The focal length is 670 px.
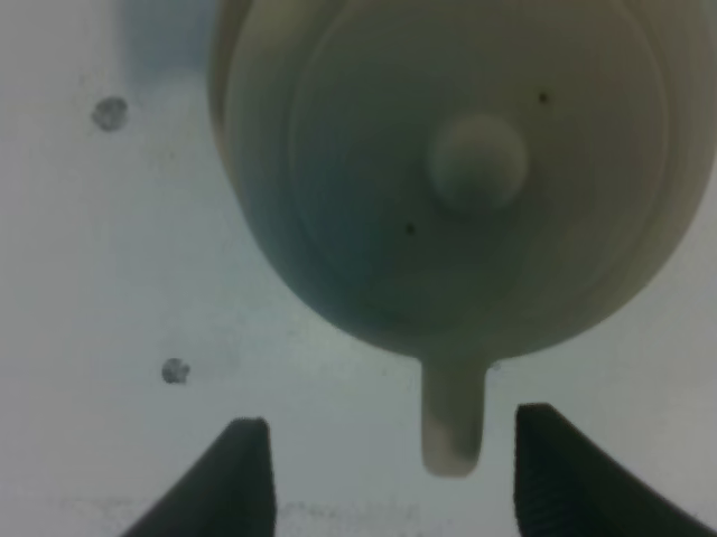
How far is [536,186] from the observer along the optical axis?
0.10m

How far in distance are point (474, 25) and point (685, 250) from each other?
10.5 centimetres

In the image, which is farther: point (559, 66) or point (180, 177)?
point (180, 177)

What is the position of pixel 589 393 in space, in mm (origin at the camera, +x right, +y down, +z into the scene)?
(64, 33, 186)

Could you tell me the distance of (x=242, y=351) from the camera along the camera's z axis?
18.8cm

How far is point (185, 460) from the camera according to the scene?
0.662 feet

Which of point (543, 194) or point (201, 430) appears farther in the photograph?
point (201, 430)

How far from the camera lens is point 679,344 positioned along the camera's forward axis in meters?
0.18

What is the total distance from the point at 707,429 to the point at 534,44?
0.456ft

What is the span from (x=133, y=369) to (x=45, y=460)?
0.144 ft

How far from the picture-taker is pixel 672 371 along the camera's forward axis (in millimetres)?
182

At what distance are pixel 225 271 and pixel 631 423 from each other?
0.390 ft

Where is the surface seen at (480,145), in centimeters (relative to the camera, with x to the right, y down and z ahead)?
(1.8, -1.8, 9.7)

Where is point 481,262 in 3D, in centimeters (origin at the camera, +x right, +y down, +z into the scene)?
(2.0, -0.2, 10.6)

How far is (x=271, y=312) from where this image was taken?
184 mm

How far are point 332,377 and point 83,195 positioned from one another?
0.08m

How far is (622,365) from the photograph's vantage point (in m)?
0.18

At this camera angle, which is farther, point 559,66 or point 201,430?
point 201,430

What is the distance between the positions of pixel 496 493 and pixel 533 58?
0.466 feet

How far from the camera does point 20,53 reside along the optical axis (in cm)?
16.3

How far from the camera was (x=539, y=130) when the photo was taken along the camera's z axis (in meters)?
0.10
